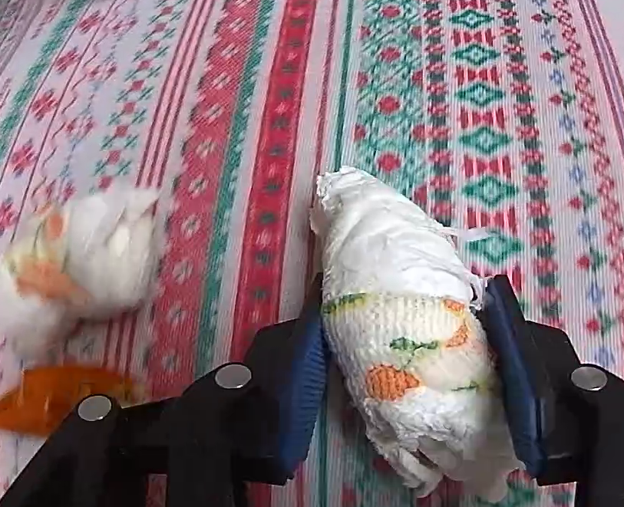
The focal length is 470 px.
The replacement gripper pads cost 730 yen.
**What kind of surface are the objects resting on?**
A patterned, striped cloth

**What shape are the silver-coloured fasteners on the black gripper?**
Round

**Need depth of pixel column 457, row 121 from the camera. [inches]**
5.6 inches.

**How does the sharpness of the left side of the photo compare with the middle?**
The objects on the left look blurry, while the middle is sharper.

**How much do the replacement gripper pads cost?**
The replacement gripper pads cost 730 yen.

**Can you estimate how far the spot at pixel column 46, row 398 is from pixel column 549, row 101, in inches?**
7.4 inches.

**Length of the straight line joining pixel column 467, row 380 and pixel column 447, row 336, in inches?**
0.4 inches.

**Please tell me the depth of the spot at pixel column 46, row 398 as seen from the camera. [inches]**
5.0 inches.

